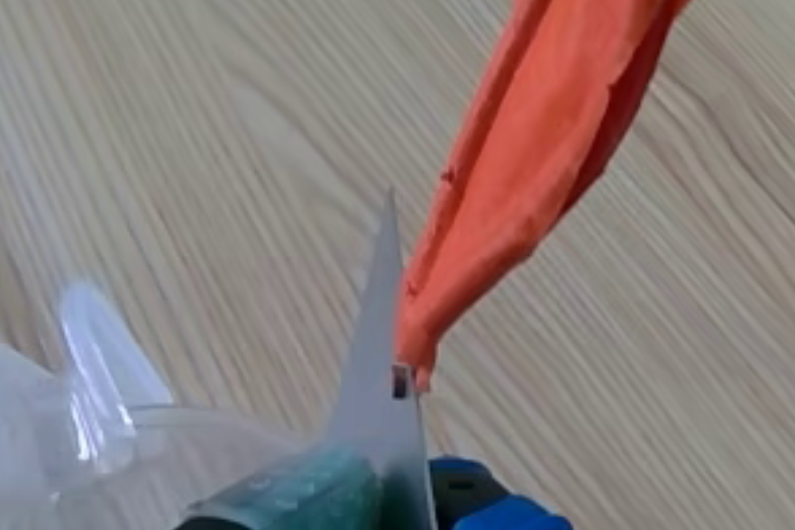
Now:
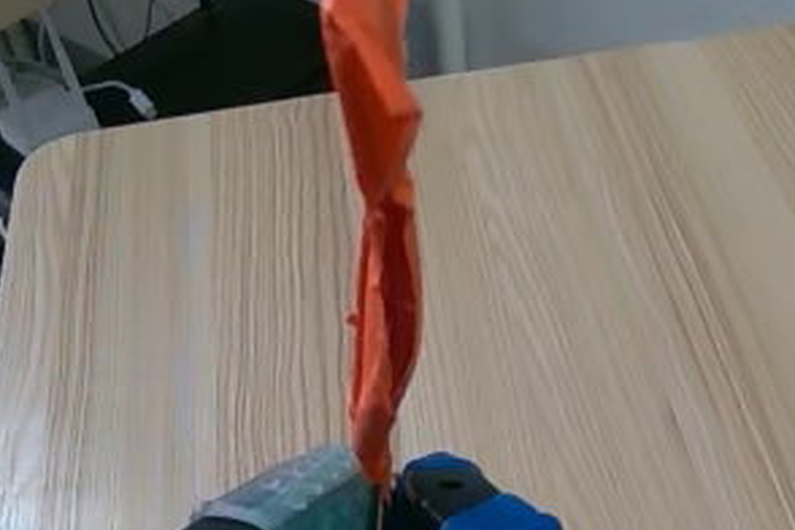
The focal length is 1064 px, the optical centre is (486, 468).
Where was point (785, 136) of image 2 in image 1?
out of view
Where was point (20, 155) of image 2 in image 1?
out of view
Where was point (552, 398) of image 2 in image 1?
out of view
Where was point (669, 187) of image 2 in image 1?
out of view
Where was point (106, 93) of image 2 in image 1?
out of view
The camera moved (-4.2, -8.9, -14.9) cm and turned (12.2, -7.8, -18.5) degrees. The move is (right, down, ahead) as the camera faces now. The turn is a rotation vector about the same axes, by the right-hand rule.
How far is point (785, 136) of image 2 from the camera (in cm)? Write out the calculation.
Match in image 1: out of view, so can't triangulate
Estimated depth ≈ 65.4 cm
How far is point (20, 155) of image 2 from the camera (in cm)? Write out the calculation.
Match in image 1: out of view, so can't triangulate
Estimated depth ≈ 107.2 cm
